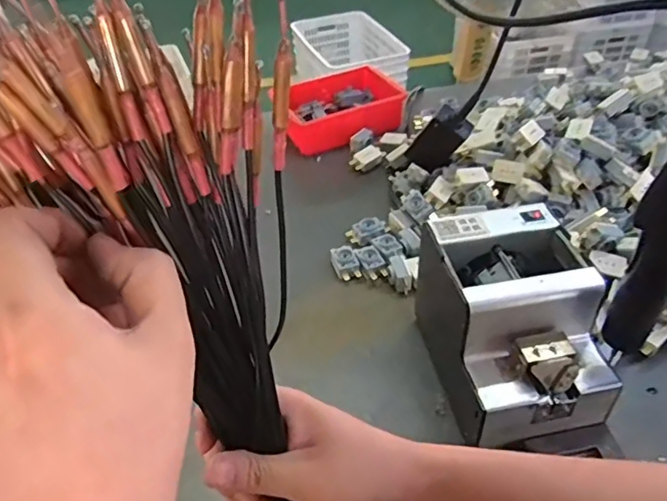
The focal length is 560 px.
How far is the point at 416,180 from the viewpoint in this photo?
755 millimetres

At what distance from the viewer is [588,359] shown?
1.655 feet

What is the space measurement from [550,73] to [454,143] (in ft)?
1.25

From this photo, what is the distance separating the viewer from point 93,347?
174 mm

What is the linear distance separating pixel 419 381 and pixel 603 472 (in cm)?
26.1

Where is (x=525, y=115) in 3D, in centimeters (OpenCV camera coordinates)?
(26.6, -18.7, 77.4)

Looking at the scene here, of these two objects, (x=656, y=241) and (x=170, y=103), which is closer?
(x=170, y=103)

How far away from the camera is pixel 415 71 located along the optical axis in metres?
2.13

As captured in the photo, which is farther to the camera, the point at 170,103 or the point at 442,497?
the point at 442,497

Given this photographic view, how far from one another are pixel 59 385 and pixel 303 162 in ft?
2.35

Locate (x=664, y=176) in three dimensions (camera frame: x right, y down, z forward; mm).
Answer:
(219, -49, 369)

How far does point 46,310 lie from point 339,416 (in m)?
0.19

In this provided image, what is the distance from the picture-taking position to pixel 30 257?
181 mm

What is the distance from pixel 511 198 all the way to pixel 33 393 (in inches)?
24.86

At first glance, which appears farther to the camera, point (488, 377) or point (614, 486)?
point (488, 377)

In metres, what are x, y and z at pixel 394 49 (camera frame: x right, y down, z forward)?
(0.245, -0.813, 2.252)

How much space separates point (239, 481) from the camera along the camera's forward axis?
0.28 metres

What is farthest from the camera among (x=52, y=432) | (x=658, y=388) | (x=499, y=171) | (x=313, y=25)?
(x=313, y=25)

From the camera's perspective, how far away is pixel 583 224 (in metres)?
0.63

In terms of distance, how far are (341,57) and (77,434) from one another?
2.39m

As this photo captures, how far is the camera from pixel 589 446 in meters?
0.49

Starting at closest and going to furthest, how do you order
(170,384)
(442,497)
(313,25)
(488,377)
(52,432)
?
(52,432) < (170,384) < (442,497) < (488,377) < (313,25)

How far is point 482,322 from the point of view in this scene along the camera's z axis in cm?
49.6
